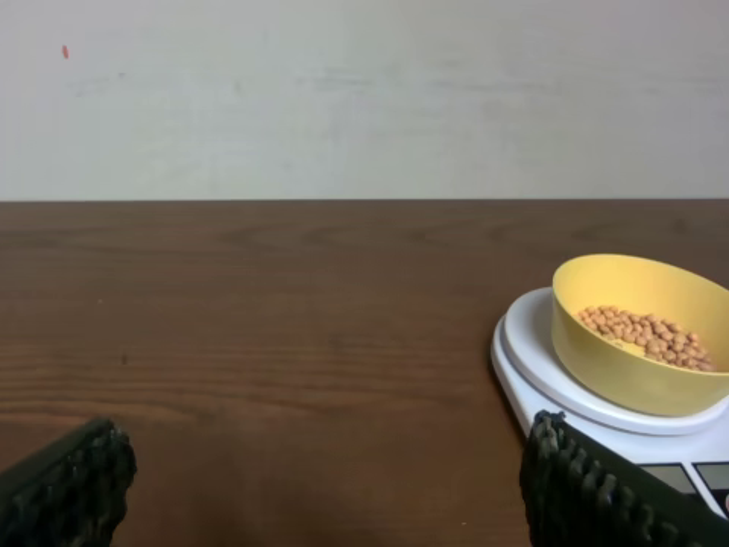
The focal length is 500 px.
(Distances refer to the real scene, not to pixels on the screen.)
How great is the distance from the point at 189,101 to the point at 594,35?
464 mm

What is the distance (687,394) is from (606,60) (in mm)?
463

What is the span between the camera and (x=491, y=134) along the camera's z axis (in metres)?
0.614

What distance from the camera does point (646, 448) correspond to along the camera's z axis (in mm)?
288

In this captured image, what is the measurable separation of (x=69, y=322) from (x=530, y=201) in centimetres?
54.9

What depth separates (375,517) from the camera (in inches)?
10.18

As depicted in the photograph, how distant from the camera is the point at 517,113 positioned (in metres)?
0.606

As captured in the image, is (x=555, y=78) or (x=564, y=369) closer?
(x=564, y=369)

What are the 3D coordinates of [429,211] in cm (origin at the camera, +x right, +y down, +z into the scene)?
(7.7, -7.4, 60.6)

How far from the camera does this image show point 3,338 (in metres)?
0.348

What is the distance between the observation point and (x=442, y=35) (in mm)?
546

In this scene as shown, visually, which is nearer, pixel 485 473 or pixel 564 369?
pixel 485 473

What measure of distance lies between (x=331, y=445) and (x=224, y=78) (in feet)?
1.355

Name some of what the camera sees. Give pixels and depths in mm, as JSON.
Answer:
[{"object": "bowl", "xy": [664, 330], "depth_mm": 341}, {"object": "scale", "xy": [556, 386], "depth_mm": 308}]

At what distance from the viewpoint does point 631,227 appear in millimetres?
615

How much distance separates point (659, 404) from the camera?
0.282 m

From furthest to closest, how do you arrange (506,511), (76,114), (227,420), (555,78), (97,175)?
1. (555,78)
2. (97,175)
3. (76,114)
4. (227,420)
5. (506,511)

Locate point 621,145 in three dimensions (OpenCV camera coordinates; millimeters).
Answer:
(329, -165, 653)
